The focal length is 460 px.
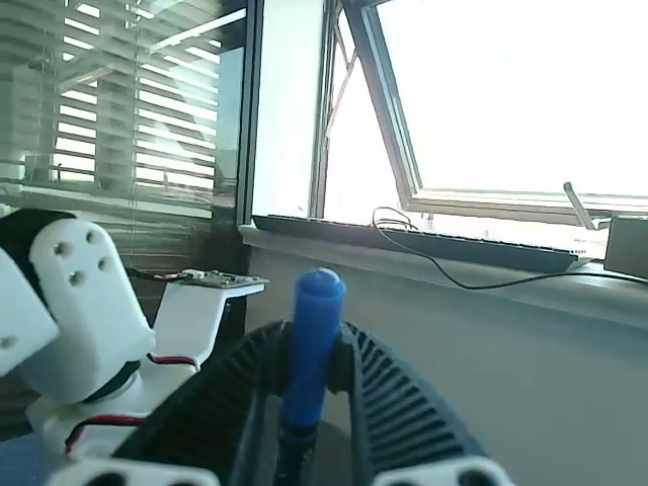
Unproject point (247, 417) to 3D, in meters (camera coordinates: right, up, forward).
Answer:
(-0.017, -0.034, 0.089)

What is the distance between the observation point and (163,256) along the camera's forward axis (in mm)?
728

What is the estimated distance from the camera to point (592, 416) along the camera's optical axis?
42.8 centimetres

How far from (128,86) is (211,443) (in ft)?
2.310

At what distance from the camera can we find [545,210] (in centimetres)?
88.7

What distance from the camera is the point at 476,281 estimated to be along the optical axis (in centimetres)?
47.5

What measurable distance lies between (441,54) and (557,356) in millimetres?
665

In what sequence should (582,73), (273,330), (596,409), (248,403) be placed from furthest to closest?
(582,73), (596,409), (273,330), (248,403)

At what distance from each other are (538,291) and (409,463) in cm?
39.5

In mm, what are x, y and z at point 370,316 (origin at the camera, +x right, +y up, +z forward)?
(46, -98, 611)

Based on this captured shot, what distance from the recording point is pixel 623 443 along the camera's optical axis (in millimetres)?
411

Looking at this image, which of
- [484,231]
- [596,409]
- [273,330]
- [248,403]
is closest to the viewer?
[248,403]

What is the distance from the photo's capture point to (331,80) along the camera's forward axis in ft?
2.997

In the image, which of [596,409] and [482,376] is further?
[482,376]

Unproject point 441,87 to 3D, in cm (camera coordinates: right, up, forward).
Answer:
(21.8, 31.9, 93.7)

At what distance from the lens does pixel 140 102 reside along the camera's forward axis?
684mm

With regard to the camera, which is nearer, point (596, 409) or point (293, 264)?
point (596, 409)

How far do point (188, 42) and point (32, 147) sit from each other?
28.5cm

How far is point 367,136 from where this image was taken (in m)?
1.014

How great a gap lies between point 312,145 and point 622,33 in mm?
543

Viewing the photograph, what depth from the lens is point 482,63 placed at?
861mm

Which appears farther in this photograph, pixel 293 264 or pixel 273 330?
pixel 293 264

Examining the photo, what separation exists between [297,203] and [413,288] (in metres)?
0.396
